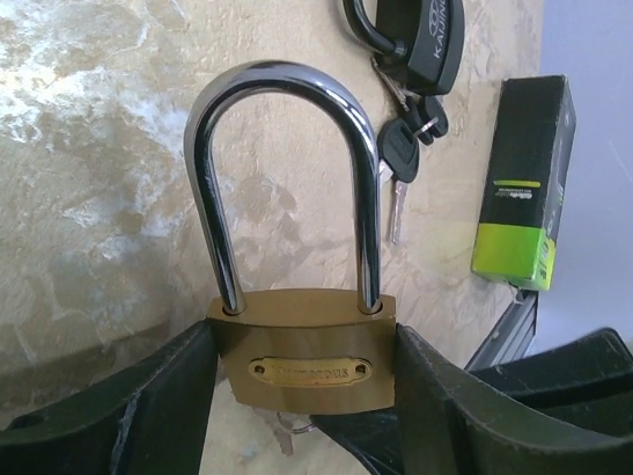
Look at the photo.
### If the black padlock near x=418, y=34 and the brass padlock near x=304, y=350 were both pushed leftward across the camera's view, which of the brass padlock near x=304, y=350 or the black padlock near x=418, y=34 would be in the lead?
The brass padlock

### Which direction would be a mistaken instruction for sliding from the black padlock near x=418, y=34 over to the brass padlock near x=304, y=350 in this image, left or right?
Right

### Suppose someone stood far beyond both objects, looking straight back toward the camera. Which would be nearer to them, the black padlock near x=418, y=34 or the brass padlock near x=304, y=350?
The black padlock

